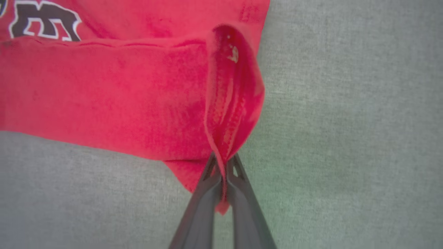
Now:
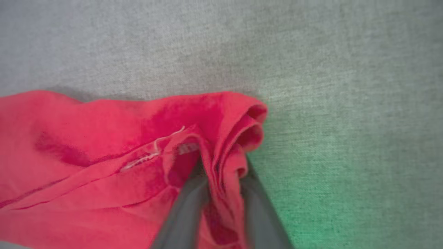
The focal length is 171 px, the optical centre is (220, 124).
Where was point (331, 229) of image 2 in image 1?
[290, 164]
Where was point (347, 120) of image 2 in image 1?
[314, 92]
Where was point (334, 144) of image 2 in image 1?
[303, 106]
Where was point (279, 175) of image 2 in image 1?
[263, 122]
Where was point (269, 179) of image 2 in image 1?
[256, 123]
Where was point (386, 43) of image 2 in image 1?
[348, 48]
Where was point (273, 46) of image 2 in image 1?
[278, 31]
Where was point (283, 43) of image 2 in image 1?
[285, 31]
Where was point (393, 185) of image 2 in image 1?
[334, 141]
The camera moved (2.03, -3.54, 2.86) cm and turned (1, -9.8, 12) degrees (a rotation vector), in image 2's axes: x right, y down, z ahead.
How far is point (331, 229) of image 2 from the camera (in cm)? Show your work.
Same point in image 1: (290, 164)
Lens distortion: small
With the camera's turn undone = (290, 164) rotated by (-1, 9.8, -12) degrees = (335, 151)
Shift in y = 151 - 229 = -78 px
Pixels from centre = 151 - 124 = 27 px
Depth = (focal length * move down - pixels from centre * move ahead) / shift = (171 * (-3.54) - 27 * 2.86) / (-78) = (-605.34 - 77.22) / (-78) = -682.56 / (-78) = 8.8 cm
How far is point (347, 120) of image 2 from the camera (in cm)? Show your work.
Same point in image 1: (314, 92)
Lens distortion: small
With the camera's turn undone = (314, 92) rotated by (-1, 9.8, -12) degrees = (346, 67)
Shift in y = 67 - 120 = -53 px
Pixels from centre = 67 - 124 = -57 px
Depth = (focal length * move down - pixels from centre * move ahead) / shift = (171 * (-3.54) - (-57) * 2.86) / (-53) = (-605.34 - (-163.02)) / (-53) = -442.32 / (-53) = 8.3 cm
